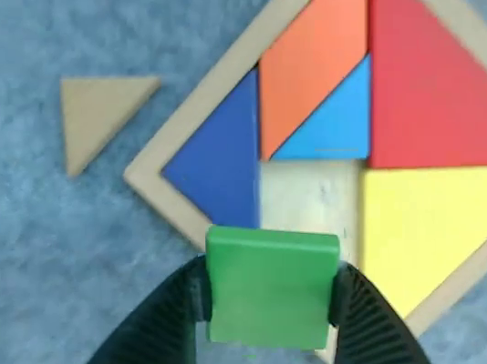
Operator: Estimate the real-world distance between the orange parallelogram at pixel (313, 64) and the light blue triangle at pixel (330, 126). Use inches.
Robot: Looks like 0.8in.
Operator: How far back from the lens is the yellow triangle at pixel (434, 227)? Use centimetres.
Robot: It's 14.5cm away.
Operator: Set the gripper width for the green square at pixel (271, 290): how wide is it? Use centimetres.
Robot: About 3.5cm across.
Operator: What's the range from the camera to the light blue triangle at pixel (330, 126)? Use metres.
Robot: Roughly 0.140m.
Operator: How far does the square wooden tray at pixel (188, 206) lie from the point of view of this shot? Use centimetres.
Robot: Close to 14.7cm.
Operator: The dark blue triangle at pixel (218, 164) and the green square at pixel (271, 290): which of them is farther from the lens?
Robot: The dark blue triangle, it's more distant.
